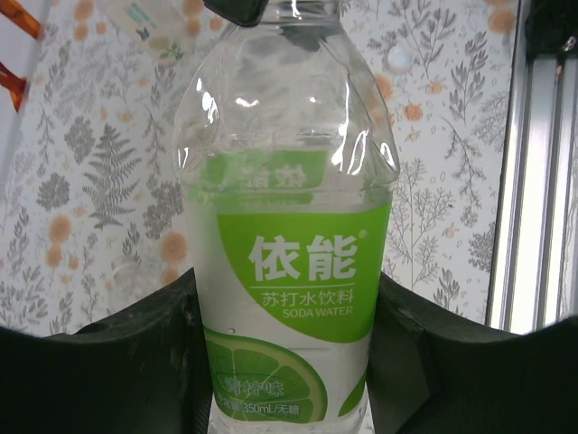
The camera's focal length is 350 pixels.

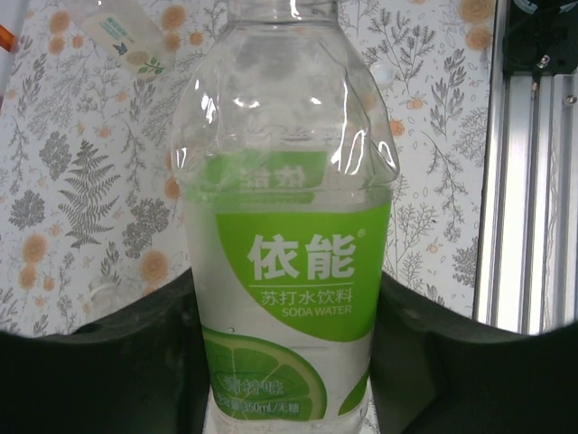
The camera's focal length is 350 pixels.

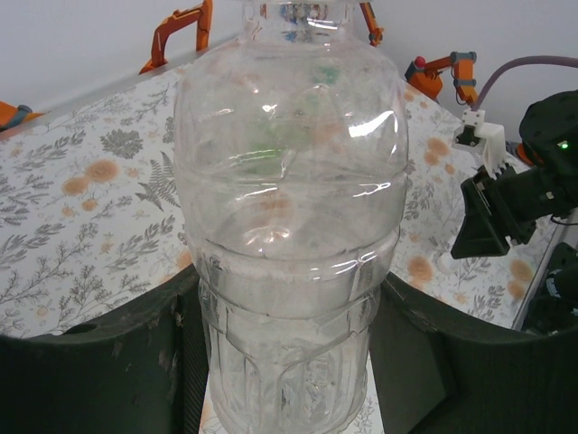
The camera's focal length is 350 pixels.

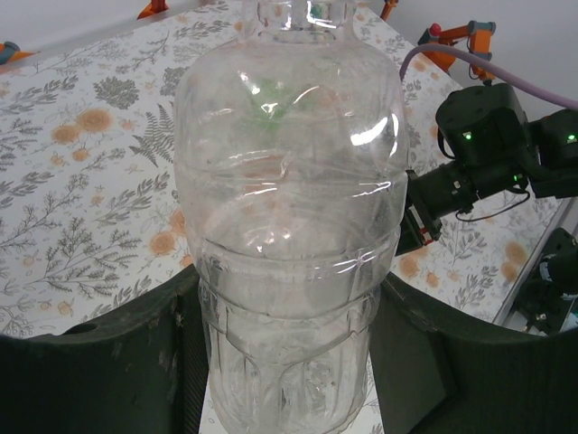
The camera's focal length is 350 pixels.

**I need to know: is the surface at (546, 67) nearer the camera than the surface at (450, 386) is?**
No

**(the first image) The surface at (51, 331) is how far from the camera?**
501 millimetres

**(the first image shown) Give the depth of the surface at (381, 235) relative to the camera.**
90 millimetres

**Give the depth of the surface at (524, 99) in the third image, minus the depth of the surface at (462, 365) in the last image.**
655 millimetres

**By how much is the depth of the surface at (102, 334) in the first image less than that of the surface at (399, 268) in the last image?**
426 millimetres

